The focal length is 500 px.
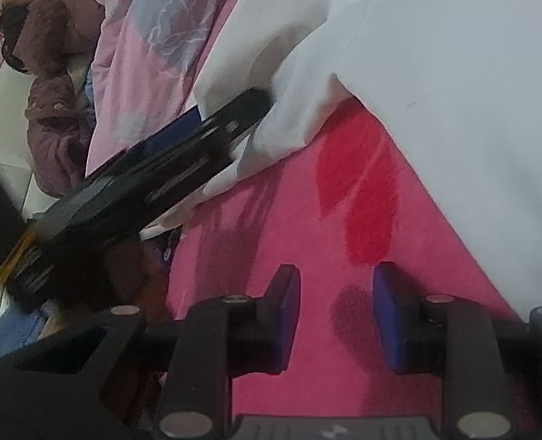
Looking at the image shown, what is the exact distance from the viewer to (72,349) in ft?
0.279

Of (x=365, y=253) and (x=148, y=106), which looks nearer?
(x=365, y=253)

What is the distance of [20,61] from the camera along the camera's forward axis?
1062 millimetres

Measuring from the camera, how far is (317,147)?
23.3 centimetres

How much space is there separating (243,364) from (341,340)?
3.55 inches

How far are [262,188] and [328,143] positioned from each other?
0.251 feet

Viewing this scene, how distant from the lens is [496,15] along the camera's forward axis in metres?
0.125

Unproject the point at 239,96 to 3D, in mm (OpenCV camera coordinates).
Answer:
(-17, -66, 267)

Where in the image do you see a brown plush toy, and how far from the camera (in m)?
(49,60), 1.016 m

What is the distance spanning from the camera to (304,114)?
230 mm

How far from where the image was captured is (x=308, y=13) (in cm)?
23.8

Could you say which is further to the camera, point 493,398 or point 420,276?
point 420,276

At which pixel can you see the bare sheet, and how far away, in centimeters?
(298,230), 23.4 centimeters

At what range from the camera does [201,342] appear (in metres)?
0.085

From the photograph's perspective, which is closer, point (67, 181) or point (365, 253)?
point (365, 253)

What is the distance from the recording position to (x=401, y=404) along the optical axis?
14.2 centimetres

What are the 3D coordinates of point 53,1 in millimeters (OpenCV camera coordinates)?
(-490, -460, 960)

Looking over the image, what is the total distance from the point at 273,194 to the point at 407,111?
125 mm
